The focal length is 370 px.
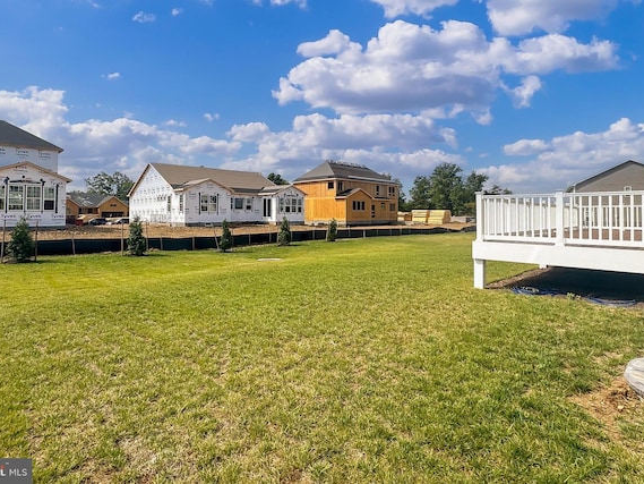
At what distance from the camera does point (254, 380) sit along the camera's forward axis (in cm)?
332

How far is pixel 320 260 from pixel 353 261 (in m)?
1.19

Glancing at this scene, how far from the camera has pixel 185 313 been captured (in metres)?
5.47

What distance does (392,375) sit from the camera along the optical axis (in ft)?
11.2

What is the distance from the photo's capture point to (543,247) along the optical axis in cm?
626

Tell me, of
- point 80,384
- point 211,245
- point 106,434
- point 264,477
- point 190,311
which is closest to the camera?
point 264,477

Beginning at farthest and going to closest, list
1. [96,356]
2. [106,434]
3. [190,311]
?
[190,311] → [96,356] → [106,434]

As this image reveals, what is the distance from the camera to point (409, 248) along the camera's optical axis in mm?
16382

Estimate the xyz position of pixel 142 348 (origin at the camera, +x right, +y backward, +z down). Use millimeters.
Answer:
(-2011, -4071, 1189)

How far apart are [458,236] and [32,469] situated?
86.4 ft

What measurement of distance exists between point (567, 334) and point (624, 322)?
1.09 m

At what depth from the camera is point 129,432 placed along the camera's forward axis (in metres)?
2.55

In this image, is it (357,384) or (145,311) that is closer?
(357,384)

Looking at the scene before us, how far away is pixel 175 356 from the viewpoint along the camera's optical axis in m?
3.86

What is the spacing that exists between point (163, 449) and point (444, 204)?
63.2 m

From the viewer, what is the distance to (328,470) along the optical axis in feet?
7.17

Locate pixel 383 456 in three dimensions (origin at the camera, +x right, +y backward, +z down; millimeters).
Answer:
(382, -2307, 1340)

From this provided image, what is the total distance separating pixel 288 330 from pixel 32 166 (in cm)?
2275

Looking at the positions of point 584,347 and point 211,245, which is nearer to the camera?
point 584,347

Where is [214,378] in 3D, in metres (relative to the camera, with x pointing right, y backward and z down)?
(-1.00, -3.39, 1.26)

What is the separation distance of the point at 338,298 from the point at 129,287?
4.44 meters

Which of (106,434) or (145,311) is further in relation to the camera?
(145,311)

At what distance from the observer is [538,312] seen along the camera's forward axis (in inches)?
207
